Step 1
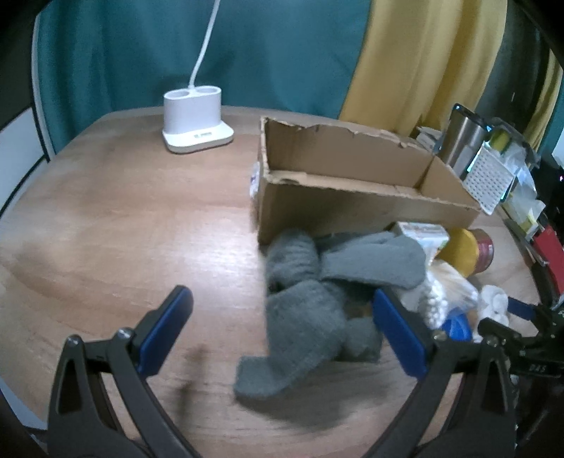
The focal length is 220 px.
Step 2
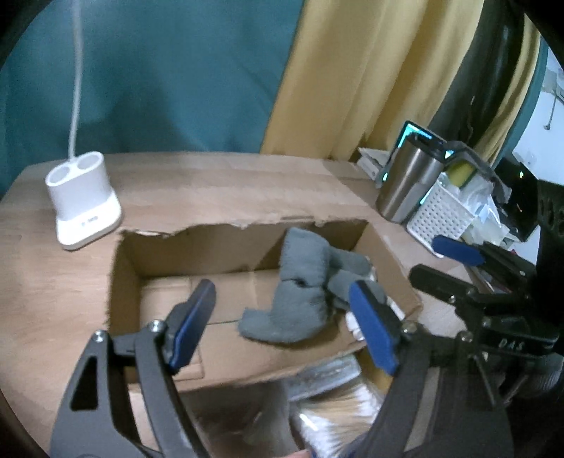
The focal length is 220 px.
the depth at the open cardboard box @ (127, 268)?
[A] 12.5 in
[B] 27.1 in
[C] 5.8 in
C
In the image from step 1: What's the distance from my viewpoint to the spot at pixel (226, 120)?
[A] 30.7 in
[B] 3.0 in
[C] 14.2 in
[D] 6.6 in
C
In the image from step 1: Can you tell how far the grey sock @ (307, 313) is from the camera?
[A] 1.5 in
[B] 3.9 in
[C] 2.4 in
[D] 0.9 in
B
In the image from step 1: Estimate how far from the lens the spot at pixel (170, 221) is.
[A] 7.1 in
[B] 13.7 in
A
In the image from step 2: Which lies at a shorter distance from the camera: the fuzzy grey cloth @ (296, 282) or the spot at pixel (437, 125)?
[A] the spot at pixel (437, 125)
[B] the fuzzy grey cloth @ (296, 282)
B
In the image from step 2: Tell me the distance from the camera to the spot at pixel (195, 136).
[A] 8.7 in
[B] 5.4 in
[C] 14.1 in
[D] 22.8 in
C
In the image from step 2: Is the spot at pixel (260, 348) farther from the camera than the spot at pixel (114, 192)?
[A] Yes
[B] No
B
